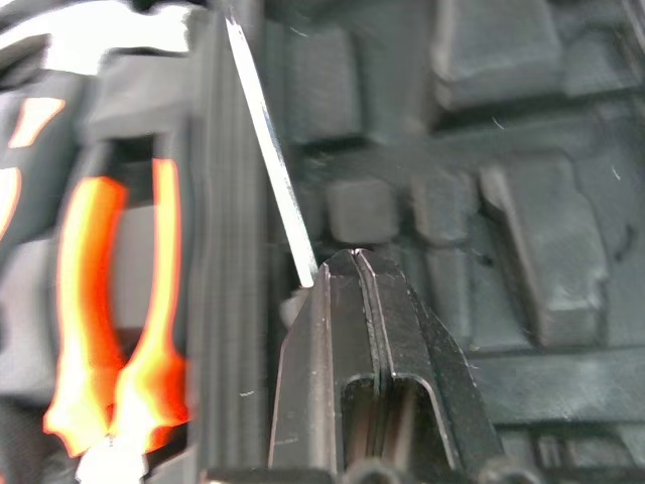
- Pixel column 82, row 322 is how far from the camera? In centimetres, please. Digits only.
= 11.7
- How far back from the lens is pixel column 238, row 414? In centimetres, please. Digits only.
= 9.6
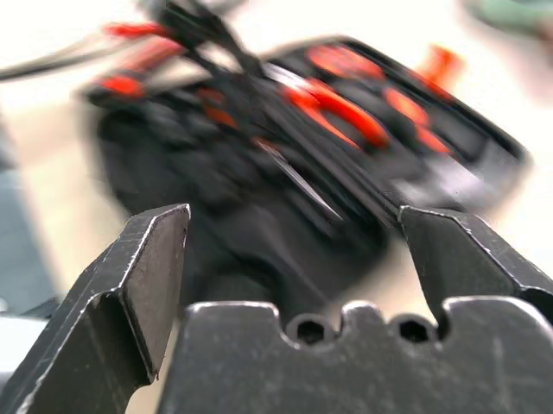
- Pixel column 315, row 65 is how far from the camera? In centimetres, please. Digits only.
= 33.6
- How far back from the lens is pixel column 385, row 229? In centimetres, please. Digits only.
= 21.7
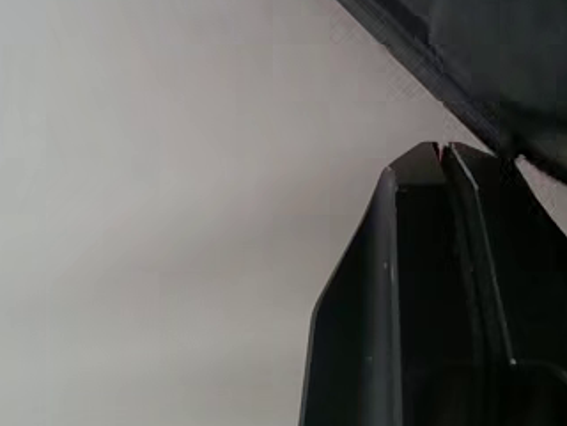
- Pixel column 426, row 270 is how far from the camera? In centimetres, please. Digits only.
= 6.7
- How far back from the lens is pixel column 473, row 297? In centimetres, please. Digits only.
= 6.5
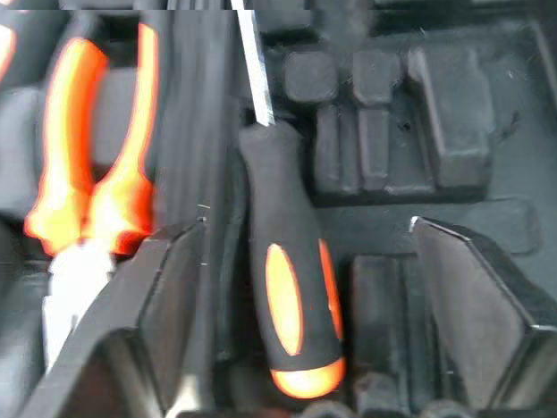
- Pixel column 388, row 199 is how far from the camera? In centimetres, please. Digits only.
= 11.4
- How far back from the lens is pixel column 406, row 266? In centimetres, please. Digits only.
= 10.6
